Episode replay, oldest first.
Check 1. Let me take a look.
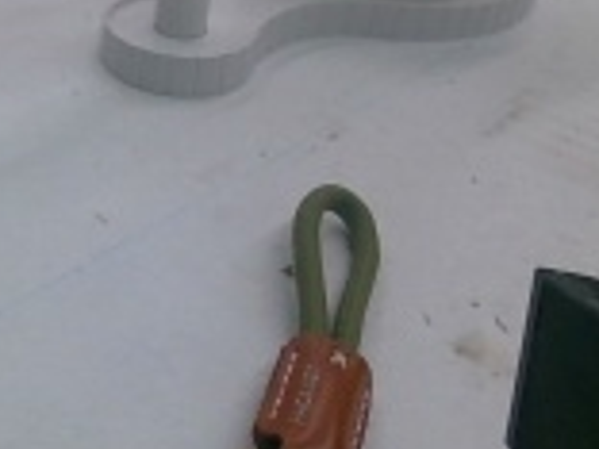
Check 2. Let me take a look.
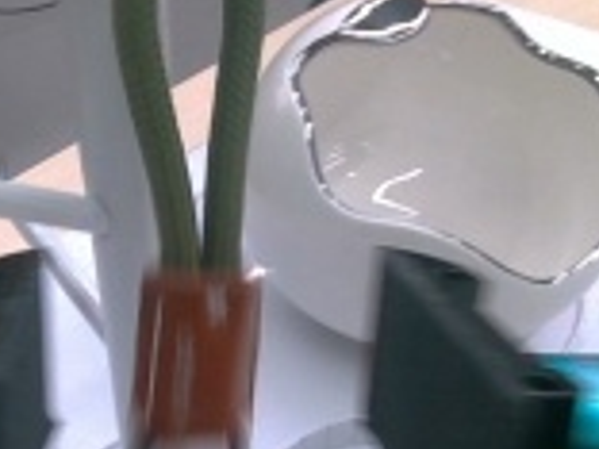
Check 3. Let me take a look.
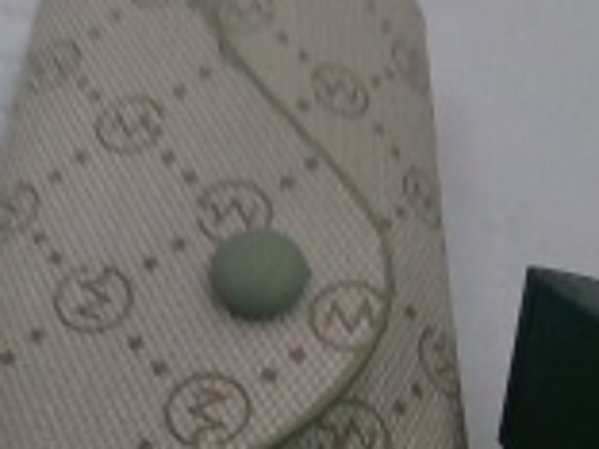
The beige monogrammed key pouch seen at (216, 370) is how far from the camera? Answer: 8.4 centimeters
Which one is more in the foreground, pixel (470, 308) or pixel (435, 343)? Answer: Pixel (435, 343)
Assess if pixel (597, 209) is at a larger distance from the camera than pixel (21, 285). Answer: Yes
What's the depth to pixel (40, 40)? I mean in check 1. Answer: 31.7 centimeters
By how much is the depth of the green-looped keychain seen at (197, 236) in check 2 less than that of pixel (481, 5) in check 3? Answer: 4.1 centimeters
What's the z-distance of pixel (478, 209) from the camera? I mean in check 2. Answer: 34.5 centimeters
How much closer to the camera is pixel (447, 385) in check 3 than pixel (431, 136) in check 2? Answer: 25.4 centimeters
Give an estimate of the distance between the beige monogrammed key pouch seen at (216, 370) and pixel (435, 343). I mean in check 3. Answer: 3.0 centimeters
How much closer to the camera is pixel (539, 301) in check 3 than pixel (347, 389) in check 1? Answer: 9.9 centimeters
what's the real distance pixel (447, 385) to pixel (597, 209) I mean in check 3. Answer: 6.4 centimeters
